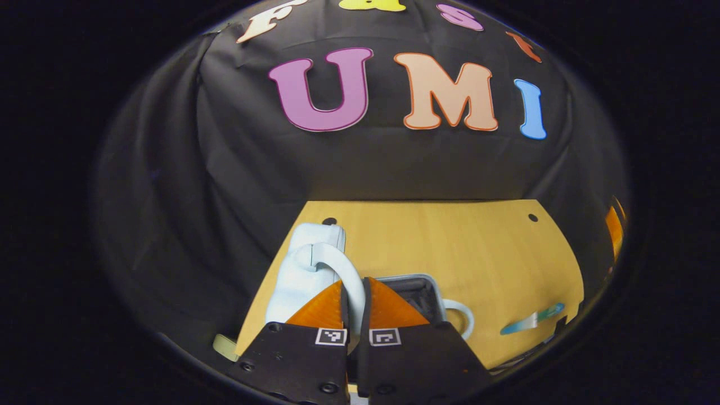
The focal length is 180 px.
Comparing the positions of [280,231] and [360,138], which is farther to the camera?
[280,231]

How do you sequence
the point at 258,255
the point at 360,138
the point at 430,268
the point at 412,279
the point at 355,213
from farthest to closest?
the point at 258,255, the point at 355,213, the point at 360,138, the point at 430,268, the point at 412,279

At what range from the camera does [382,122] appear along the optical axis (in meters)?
0.47

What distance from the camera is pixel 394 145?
20.69 inches

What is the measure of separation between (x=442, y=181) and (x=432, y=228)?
20.4cm

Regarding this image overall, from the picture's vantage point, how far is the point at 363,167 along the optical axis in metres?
0.60

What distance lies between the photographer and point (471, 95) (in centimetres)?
35.5

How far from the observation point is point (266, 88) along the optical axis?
1.291ft

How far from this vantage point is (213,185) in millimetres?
598

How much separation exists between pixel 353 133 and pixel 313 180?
25.9 cm

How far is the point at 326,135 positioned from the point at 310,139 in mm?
57

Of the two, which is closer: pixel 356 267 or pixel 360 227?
pixel 356 267

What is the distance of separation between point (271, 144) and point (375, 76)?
1.416ft

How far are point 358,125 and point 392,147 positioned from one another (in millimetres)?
131

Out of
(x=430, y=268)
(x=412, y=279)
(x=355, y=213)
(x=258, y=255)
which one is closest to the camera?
(x=412, y=279)

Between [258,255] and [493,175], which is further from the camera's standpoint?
[258,255]

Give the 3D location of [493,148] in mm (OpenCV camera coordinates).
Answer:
(462, -228, 469)

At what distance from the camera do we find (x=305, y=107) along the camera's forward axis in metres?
0.45

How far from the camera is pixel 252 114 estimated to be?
0.46 metres

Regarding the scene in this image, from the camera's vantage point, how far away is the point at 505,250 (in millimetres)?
411

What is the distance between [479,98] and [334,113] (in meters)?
0.45

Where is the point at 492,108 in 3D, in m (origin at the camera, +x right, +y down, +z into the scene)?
(0.408, -0.345, 0.361)

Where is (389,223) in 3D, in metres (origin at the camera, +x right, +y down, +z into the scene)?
(0.094, 0.064, 0.578)
